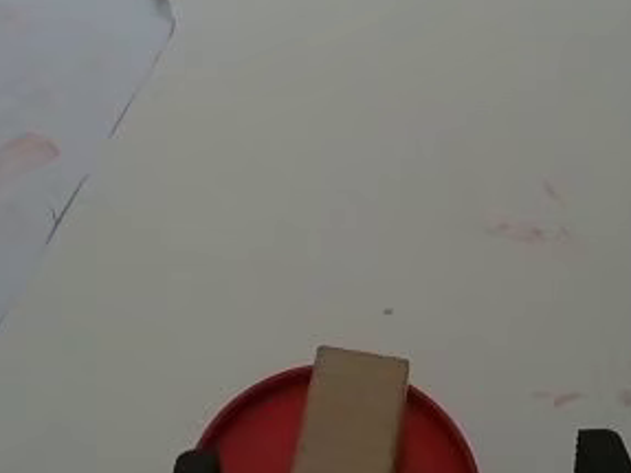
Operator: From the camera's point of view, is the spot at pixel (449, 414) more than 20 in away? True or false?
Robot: false
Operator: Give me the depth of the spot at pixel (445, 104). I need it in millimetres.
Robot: 264 mm
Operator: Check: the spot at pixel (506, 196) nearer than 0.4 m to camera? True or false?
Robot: true
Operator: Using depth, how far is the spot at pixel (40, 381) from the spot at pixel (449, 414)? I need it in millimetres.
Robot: 98 mm
